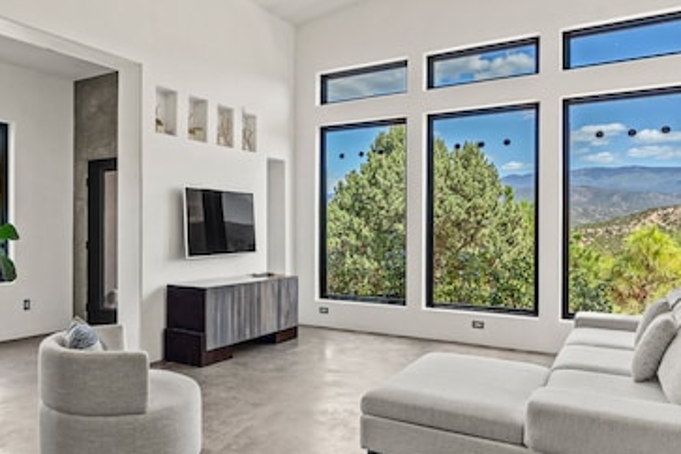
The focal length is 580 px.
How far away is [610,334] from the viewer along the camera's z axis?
4.70m

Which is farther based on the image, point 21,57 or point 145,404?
point 21,57

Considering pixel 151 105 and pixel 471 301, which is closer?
pixel 151 105

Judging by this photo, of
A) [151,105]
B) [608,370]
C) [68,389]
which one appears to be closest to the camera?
[68,389]

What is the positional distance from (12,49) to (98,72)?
3.56 ft

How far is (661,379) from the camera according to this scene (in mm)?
3184

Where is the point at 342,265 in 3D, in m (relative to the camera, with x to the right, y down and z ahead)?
(-0.02, 0.48, 7.37)

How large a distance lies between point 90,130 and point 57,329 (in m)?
2.49

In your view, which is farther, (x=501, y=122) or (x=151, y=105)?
(x=501, y=122)

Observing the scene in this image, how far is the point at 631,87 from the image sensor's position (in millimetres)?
6026

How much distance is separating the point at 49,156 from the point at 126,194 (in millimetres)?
2141

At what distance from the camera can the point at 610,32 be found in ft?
20.3

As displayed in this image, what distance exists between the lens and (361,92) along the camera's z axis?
7240 mm

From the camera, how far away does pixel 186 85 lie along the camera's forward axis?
5573mm

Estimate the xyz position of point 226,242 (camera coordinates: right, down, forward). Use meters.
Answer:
(-1.22, 0.17, 5.99)

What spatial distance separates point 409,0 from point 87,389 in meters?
5.77

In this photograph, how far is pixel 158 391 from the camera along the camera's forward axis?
2907 mm

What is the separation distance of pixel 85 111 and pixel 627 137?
5.89 m

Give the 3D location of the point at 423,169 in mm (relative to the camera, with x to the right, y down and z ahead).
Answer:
(878, -644, 6799)

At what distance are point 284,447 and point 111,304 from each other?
416 cm

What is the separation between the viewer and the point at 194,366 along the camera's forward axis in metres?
5.09

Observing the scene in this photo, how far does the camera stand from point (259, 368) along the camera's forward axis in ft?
16.8

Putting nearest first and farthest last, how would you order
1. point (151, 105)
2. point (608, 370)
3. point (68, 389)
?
point (68, 389) < point (608, 370) < point (151, 105)
